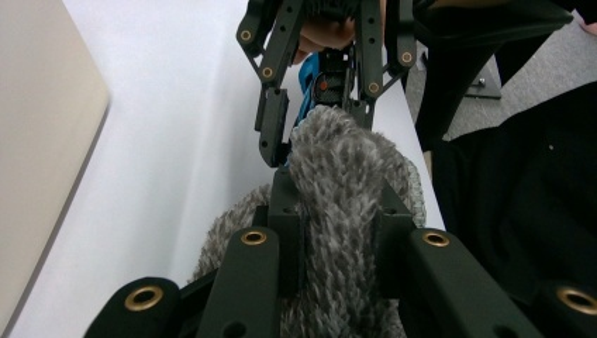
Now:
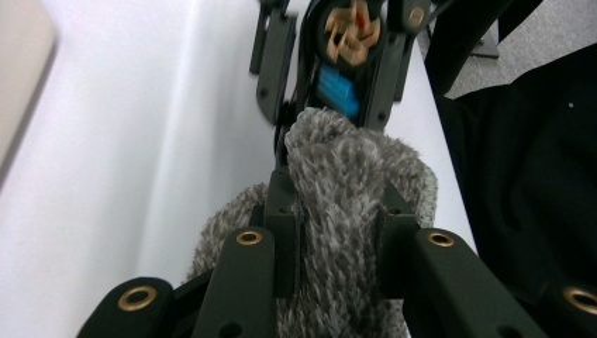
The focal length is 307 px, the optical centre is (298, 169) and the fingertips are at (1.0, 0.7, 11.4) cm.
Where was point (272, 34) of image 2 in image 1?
[269, 102]
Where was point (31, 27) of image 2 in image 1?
[94, 96]
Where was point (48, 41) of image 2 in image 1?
[104, 105]
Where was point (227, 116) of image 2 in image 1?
[239, 161]
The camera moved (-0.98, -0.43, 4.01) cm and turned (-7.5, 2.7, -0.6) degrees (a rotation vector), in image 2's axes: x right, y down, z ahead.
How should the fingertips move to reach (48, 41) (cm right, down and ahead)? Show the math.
In image 1: (104, 105)
Lens distortion: small
Without the rotation = (104, 105) rotated by (7.5, -2.7, 0.6) degrees = (76, 56)
Disparity in x = 76 - 48 = 28 px
Pixels from centre = 76 - 298 = -222 px
Depth = (focal length * move right - pixels from centre * move ahead) / disparity = (307 * (-0.98) - (-222) * 4.01) / 28 = (-300.86 - (-890.22)) / 28 = 589.36 / 28 = 21.0 cm
Right of the camera: about -17.3 cm
Down from the camera: about -8.8 cm
From the fingertips = (right, down, depth) - fingertips = (-17.3, -8.8, 21.0) - (1.0, 0.7, 11.4) = (-18.3, -9.5, 9.6) cm
If I closed now, would that point be between the fingertips? no
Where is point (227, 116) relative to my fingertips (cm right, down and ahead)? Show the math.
In image 1: (239, 161)
Lens distortion: small
Without the rotation = (239, 161) rotated by (7.5, -2.7, 0.6) degrees = (223, 119)
Disparity in x = 223 - 227 = -4 px, too small to triangulate
Depth by eye: about 22.4 cm
Right of the camera = (x - centre x) * depth / focal length = (227 - 298) * 22.4 / 307 = -5.2 cm
Down from the camera = (y - centre y) * depth / focal length = (116 - 169) * 22.4 / 307 = -3.9 cm
From the fingertips = (right, down, depth) - fingertips = (-5.2, -3.9, 22.4) - (1.0, 0.7, 11.4) = (-6.2, -4.6, 11.0) cm
If I closed now, would that point be between the fingertips? no
